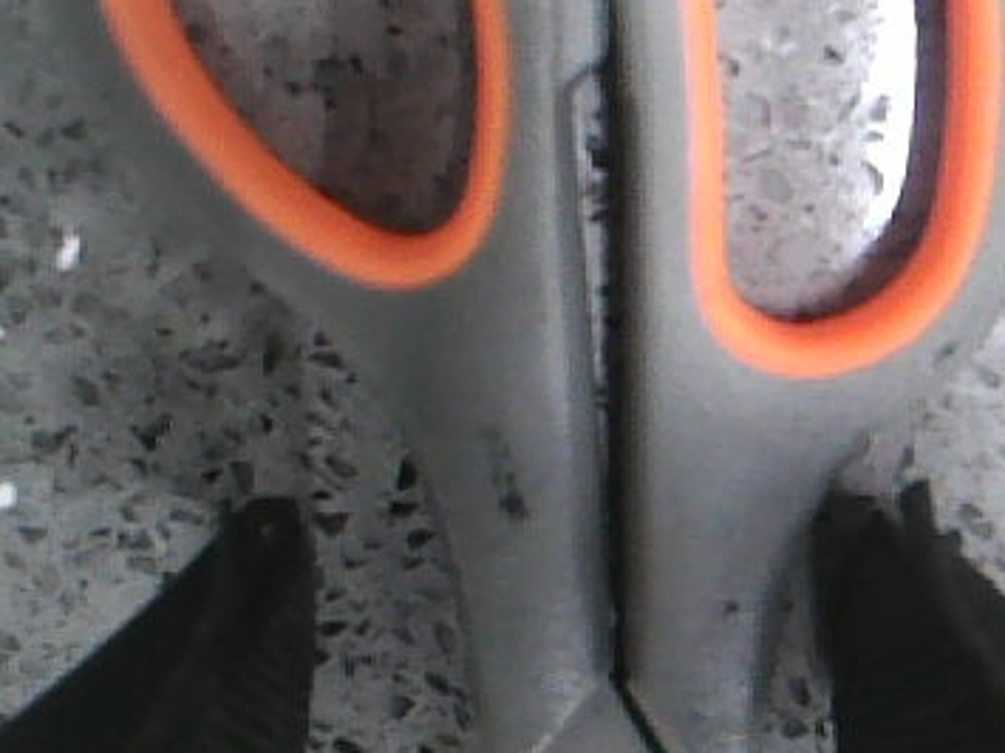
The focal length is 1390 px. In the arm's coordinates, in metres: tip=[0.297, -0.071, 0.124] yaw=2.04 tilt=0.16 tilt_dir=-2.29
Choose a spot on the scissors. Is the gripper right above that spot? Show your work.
Scissors: pixel (615, 644)
Where the gripper would land: (584, 595)
Gap right in the picture ~ 0.003 m
Gap up in the picture ~ -0.005 m
Picture right, in the arm's axes = (cos(yaw), sin(yaw)) = (cos(2.04), sin(2.04)) = (-0.452, 0.892)
Picture up, in the arm's axes = (-sin(yaw), cos(yaw)) = (-0.892, -0.452)
Move = gap right * picture right + gap up * picture up = 0.003 * (-0.452, 0.892) + (-0.005) * (-0.892, -0.452) = (0.003, 0.005) m
New position = tip + move = (0.297, -0.071) + (0.003, 0.005) = (0.300, -0.066) m
Distance to move = sqrt(0.003**2 + 0.005**2) = 0.006 m
Lined up (within 0.02 m)? 0.006 < 0.02, so yes
